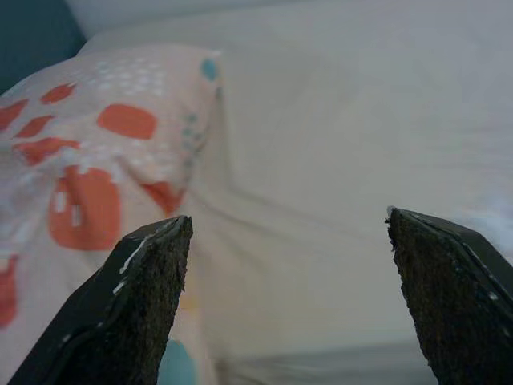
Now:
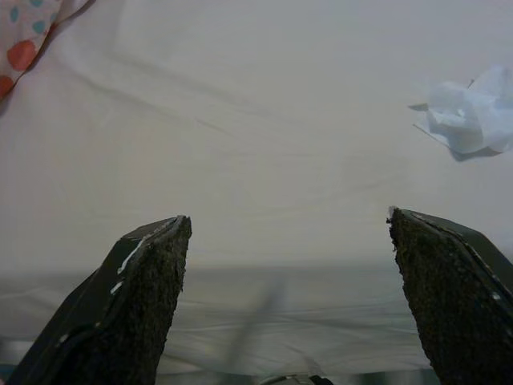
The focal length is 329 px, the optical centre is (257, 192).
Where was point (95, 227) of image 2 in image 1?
[265, 321]
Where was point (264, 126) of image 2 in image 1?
[350, 240]
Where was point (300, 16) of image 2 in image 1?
[350, 149]
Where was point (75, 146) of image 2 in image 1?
[230, 265]
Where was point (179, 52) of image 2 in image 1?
[274, 185]
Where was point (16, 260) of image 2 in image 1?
[220, 347]
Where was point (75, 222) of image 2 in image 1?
[251, 319]
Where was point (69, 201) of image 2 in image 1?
[241, 305]
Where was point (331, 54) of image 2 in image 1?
[379, 181]
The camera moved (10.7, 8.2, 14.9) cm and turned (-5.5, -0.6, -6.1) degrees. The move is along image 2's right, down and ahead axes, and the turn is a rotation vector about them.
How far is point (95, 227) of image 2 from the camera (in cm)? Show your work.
Match in image 1: (265, 321)
Lens distortion: small
With the camera's turn undone = (265, 321) rotated by (5.5, 0.6, 6.1) degrees = (256, 286)
Disparity in x = 256 - 95 = 161 px
Pixels from centre = 256 - 257 = -1 px
Depth = (focal length · move right - pixels from centre · move ahead) / disparity = (329 · 10.7 - (-1) · 14.9) / 161 = (3520.3 - (-14.9)) / 161 = 3535.2 / 161 = 22.0 cm
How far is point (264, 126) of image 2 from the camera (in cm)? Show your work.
Match in image 1: (350, 240)
Lens distortion: small
With the camera's turn undone = (350, 240) rotated by (5.5, 0.6, 6.1) degrees = (349, 218)
Disparity in y = 218 - 126 = 92 px
Pixels from centre = 218 - 192 = 26 px
Depth = (focal length · move down - pixels from centre · move ahead) / disparity = (329 · 8.2 - 26 · 14.9) / 92 = (2697.8 - 387.4) / 92 = 2310.4 / 92 = 25.1 cm
